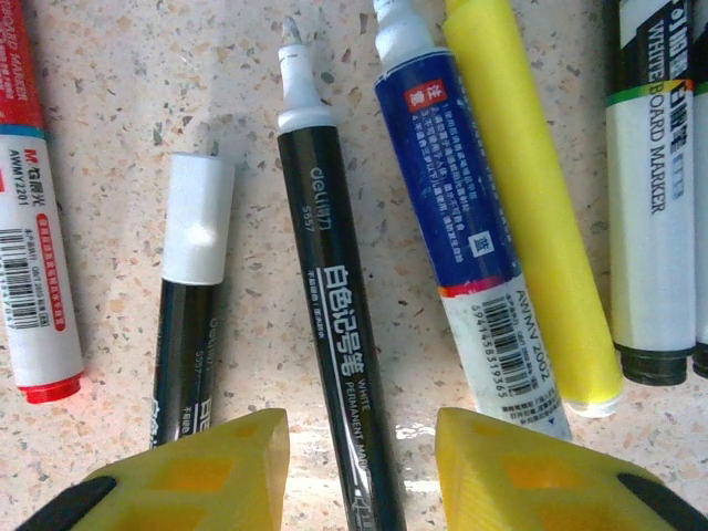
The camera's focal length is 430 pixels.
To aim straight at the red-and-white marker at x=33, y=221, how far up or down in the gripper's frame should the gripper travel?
0.035 meters up
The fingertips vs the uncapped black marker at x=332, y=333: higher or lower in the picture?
lower
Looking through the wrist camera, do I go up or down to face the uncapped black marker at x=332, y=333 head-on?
up
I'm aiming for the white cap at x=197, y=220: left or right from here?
left
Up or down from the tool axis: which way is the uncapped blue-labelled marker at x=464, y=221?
up
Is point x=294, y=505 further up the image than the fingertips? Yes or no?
no
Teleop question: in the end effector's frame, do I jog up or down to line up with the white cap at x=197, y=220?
up
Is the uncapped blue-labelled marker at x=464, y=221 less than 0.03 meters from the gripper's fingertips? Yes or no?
no
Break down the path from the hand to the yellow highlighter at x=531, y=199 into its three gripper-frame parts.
0.036 meters to the right; 0.045 meters up; 0.022 meters forward
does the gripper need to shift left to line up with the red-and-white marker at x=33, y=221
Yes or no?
yes
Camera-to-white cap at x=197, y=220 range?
0.102 meters
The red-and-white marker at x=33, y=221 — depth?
0.109 meters
